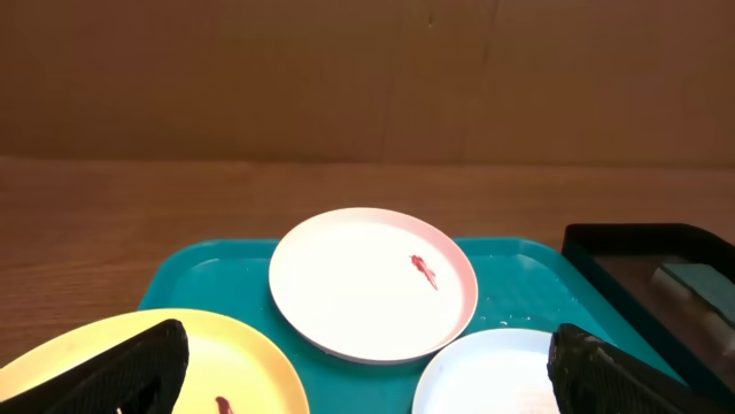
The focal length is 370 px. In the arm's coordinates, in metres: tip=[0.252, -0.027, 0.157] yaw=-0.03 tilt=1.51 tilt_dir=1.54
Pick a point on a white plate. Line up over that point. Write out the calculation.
White plate: pixel (356, 288)
Spot straight below the gripper: below the picture
Error right in the picture ≈ 0.003 m
Error up in the picture ≈ 0.197 m
Picture right, in the arm's axes = (cos(yaw), sin(yaw)) = (cos(-0.03), sin(-0.03)) = (1.000, -0.030)
Picture up, in the arm's axes = (-sin(yaw), cos(yaw)) = (0.030, 1.000)
Move = error right × picture right + error up × picture up = 0.003 × (1.000, -0.030) + 0.197 × (0.030, 1.000) = (0.009, 0.197) m
Target = tip + move = (0.252, -0.027) + (0.009, 0.197) = (0.261, 0.170) m
Length of the move = √(0.009² + 0.197²) = 0.197 m
Lined up before moving (within 0.02 m)? 0.197 ≥ 0.02, so no
